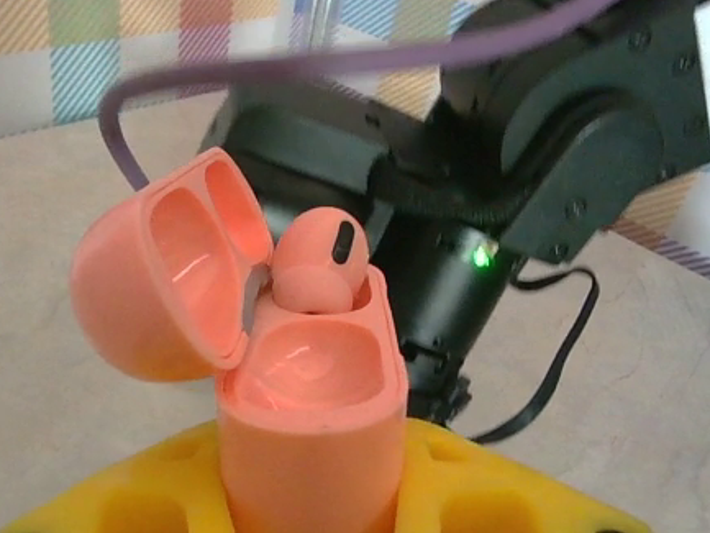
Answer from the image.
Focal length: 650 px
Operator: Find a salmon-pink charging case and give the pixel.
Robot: x=309, y=456
